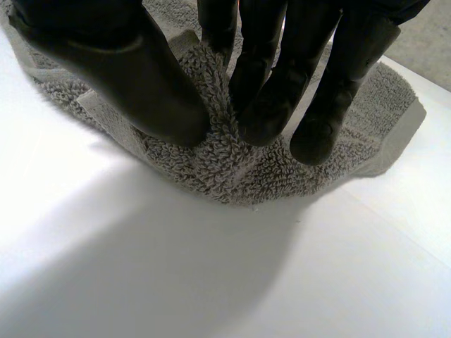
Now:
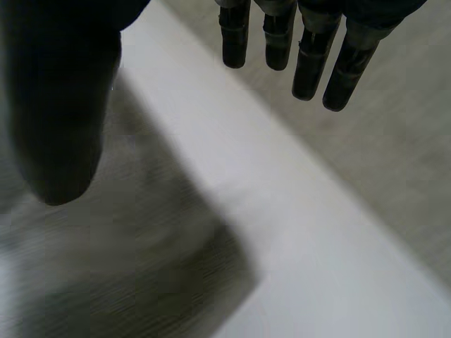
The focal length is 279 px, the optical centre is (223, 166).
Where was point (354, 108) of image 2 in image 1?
out of view
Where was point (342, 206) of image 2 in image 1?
[438, 95]
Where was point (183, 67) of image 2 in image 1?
out of view
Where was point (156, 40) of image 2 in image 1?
out of view
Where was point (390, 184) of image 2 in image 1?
out of view
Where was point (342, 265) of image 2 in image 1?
out of view
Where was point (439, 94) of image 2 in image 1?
out of view
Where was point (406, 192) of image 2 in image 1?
out of view
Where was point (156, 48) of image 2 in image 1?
out of view
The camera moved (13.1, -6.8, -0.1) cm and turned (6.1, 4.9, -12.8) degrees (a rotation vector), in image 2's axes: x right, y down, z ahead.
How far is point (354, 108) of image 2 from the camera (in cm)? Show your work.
Match in image 1: out of view, so can't triangulate
Estimated depth ≈ 56.6 cm
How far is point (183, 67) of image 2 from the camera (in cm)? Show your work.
Match in image 1: out of view, so can't triangulate
Estimated depth ≈ 59.0 cm
